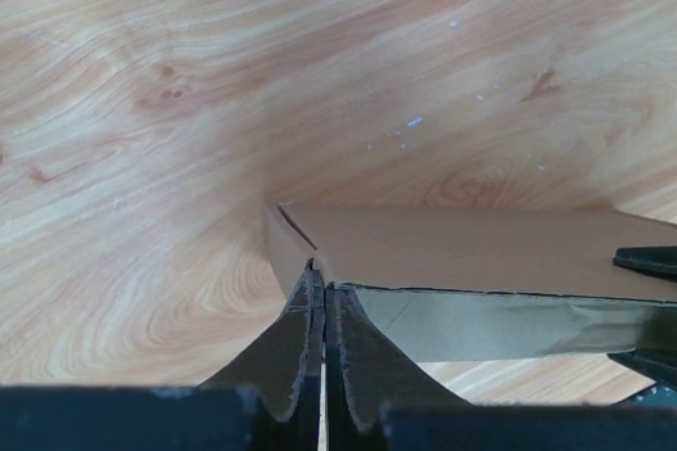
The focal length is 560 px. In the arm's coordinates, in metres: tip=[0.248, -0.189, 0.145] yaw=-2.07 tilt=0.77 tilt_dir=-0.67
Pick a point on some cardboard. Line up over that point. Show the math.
Cardboard: at (484, 284)
Spot straight below the gripper: (301, 248)
Error right in the picture ≈ 0.048 m
Error up in the picture ≈ -0.004 m
Picture right, in the arm's axes = (cos(yaw), sin(yaw)) = (cos(-2.07), sin(-2.07)) = (-0.479, -0.878)
Picture up, in the arm's axes = (-sin(yaw), cos(yaw)) = (0.878, -0.479)
Move = error right × picture right + error up × picture up = 0.048 × (-0.479, -0.878) + (-0.004) × (0.878, -0.479) = (-0.027, -0.040) m
New position = tip + move = (0.248, -0.189) + (-0.027, -0.040) = (0.221, -0.229) m
Distance to move = √((-0.027)² + (-0.040)²) = 0.048 m
Lined up to begin with (within 0.02 m)? 0.048 ≥ 0.02, so no
